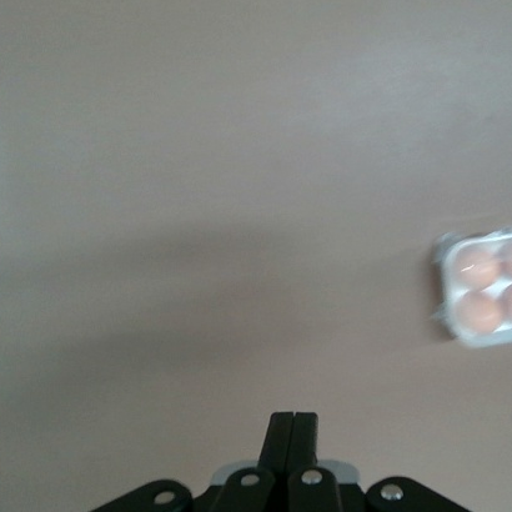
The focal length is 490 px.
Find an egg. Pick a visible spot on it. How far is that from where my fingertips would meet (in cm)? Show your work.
Where the fingertips would meet: at (294, 440), depth ~ 16.4 cm
Egg: at (477, 267), depth ~ 45.0 cm
Ahead = object depth - fingertip depth = 45.0 - 16.4 = 28.6 cm
Right of the fingertips ~ 15.3 cm
Down from the fingertips ~ -5.3 cm
Straight-line distance = sqrt(ahead**2 + right**2 + down**2) = sqrt(28.6**2 + 15.3**2 + (-5.3)**2) = 32.9 cm
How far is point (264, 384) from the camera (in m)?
0.500
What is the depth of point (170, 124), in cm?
44.4
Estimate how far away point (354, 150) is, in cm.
46.8
